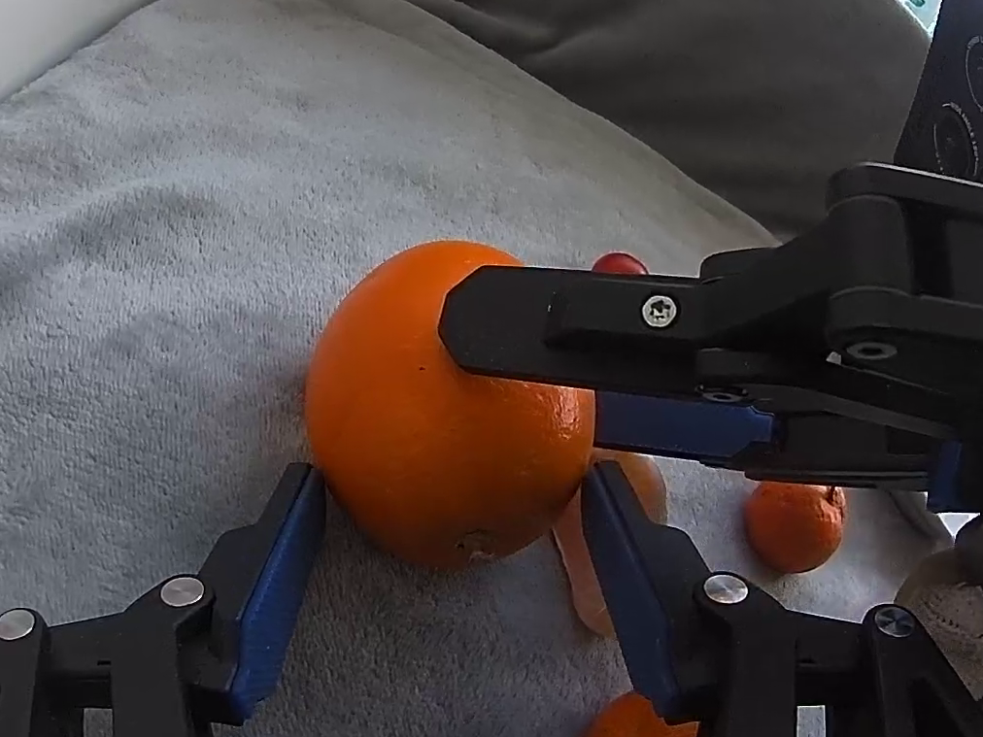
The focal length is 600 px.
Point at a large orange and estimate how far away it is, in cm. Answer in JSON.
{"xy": [453, 466], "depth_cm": 10.1}
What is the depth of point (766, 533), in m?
0.180
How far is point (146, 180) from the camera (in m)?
0.160
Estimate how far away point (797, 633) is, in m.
0.065
